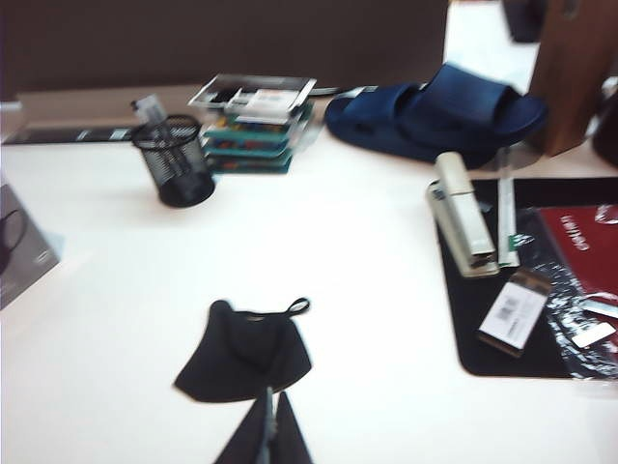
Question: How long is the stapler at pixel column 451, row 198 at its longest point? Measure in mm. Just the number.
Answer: 150

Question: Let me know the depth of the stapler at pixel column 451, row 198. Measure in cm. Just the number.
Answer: 49.4

